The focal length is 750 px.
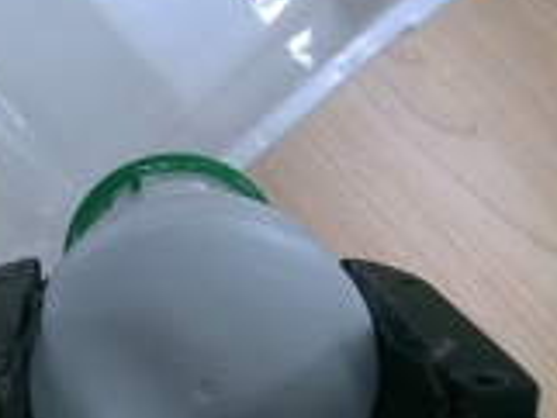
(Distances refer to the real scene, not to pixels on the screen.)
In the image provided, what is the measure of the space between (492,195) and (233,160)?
167 mm

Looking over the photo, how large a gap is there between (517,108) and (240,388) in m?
0.240

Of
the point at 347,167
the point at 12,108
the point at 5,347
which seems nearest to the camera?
the point at 5,347

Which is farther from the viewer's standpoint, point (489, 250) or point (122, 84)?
point (489, 250)

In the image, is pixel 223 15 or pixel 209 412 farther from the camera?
pixel 223 15

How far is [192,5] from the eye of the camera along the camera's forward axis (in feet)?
0.897

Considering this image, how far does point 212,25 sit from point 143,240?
0.675 ft

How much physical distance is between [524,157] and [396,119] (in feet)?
0.165

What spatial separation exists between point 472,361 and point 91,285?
4.0cm

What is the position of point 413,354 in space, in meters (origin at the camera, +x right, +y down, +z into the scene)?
(0.014, 0.016, 0.083)

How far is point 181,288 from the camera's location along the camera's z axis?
3.25 inches

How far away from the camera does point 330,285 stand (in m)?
0.087

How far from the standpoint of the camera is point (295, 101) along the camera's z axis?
0.544 feet

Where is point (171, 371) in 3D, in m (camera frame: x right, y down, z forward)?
(-0.012, 0.018, 0.083)

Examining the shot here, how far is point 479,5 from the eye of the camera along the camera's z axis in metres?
0.292

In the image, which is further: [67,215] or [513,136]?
[513,136]

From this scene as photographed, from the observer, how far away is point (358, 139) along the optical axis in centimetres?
29.3

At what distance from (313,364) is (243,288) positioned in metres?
0.012

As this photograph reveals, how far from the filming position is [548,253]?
1.025 ft

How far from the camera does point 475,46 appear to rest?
0.965ft

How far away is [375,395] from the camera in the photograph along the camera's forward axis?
9.0 cm

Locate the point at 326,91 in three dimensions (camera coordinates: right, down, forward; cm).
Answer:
(0.9, -2.4, 16.6)

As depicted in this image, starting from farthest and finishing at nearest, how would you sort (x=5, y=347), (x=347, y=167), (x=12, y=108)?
(x=347, y=167), (x=12, y=108), (x=5, y=347)
